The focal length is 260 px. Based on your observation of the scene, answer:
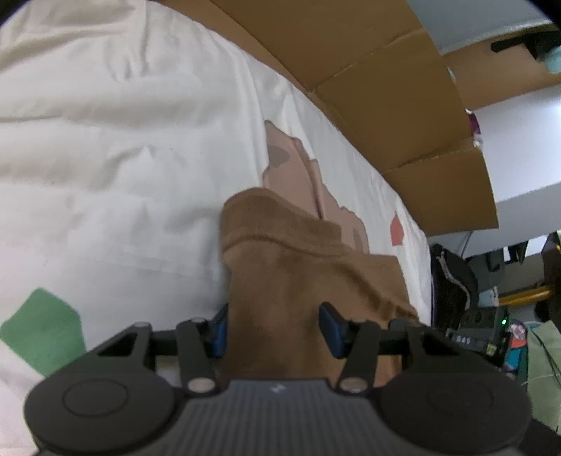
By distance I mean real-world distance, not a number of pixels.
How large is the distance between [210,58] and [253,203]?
0.171m

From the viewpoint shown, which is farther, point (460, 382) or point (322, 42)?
point (322, 42)

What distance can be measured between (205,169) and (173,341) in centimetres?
12.2

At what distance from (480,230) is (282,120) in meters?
0.482

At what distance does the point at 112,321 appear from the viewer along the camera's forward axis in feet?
0.353

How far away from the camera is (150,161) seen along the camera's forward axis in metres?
0.141

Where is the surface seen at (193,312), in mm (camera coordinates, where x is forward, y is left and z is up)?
(143, 51, -39)

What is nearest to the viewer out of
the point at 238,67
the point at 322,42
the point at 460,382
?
the point at 460,382

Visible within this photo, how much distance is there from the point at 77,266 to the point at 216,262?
87mm

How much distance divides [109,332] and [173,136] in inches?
5.08

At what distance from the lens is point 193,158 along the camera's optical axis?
0.542 feet

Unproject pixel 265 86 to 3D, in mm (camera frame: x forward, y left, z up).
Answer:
(245, 17, 173)

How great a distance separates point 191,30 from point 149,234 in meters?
0.218

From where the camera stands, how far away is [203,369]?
6.5 cm

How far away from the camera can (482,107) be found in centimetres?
47.6

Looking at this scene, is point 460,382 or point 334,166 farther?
point 334,166

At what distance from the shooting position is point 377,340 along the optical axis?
3.25 inches

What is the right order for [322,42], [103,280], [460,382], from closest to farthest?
[460,382] < [103,280] < [322,42]

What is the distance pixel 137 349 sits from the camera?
2.77 inches

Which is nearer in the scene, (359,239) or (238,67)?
(238,67)

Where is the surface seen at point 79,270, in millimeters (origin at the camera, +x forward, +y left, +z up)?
(100, 101, -12)

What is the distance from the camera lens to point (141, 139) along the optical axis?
0.138 meters

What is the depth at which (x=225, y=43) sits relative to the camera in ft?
0.706
